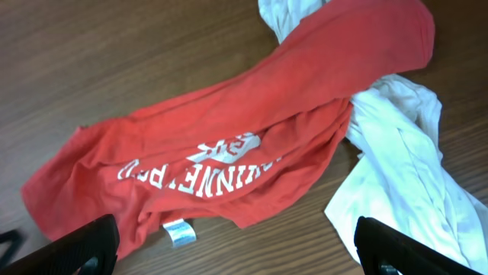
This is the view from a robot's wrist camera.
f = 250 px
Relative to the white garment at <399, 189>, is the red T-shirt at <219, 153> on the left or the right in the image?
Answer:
left
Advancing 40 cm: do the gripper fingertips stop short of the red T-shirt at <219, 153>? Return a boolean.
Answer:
false
